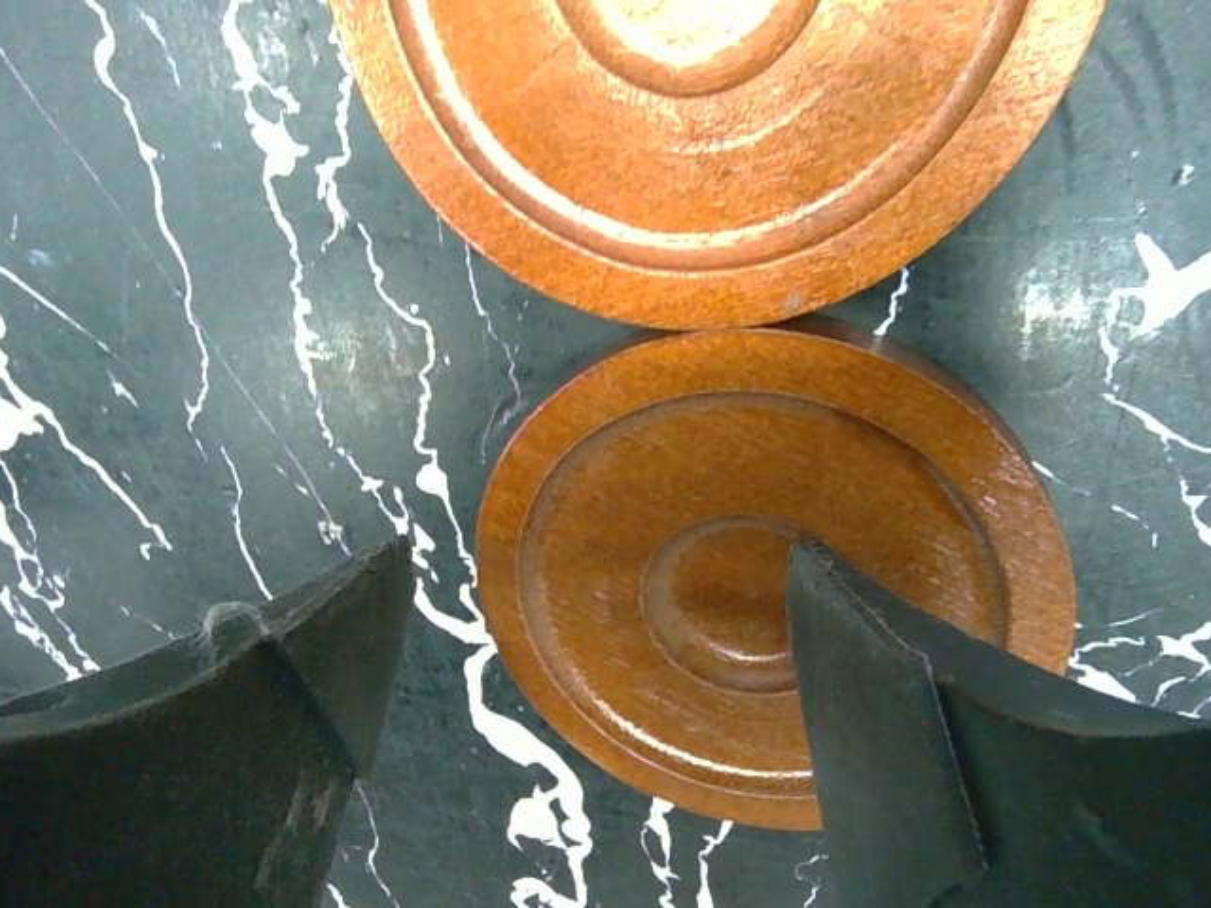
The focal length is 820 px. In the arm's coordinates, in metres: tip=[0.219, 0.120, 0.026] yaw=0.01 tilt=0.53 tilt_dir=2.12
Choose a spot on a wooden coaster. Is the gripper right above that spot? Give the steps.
Wooden coaster: pixel (731, 439)
Where the gripper would land: (604, 539)
Error right in the picture ~ 0.022 m
Error up in the picture ~ 0.023 m
Picture right, in the arm's axes = (cos(yaw), sin(yaw)) = (cos(0.01), sin(0.01)) = (1.000, 0.010)
Picture up, in the arm's axes = (-sin(yaw), cos(yaw)) = (-0.010, 1.000)
Move = error right * picture right + error up * picture up = 0.022 * (1.000, 0.010) + 0.023 * (-0.010, 1.000) = (0.022, 0.023) m
Goal = tip + move = (0.219, 0.120) + (0.022, 0.023) = (0.241, 0.143) m
Length of the move = sqrt(0.022**2 + 0.023**2) = 0.032 m
Lined up (within 0.02 m)? 0.032 >= 0.02, so no
